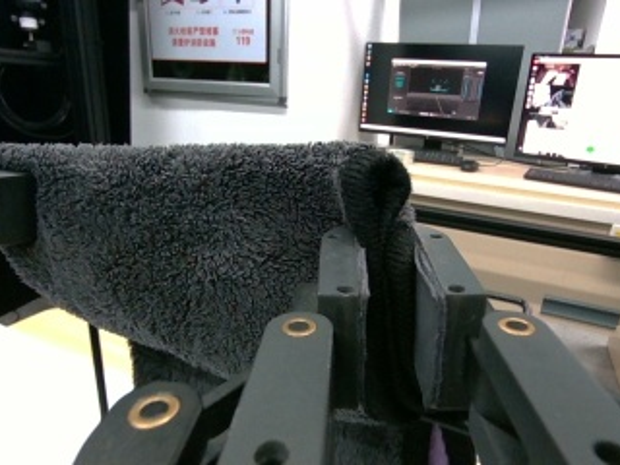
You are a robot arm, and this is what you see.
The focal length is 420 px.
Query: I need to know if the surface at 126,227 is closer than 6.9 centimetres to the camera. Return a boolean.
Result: False
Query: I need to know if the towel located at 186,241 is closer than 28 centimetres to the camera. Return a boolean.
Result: True
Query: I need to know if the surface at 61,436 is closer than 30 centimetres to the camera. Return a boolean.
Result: False
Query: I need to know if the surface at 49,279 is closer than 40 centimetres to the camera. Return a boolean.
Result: True
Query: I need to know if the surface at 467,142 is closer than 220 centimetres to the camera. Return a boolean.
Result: True
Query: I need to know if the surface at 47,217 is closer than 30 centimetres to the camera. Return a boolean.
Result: True
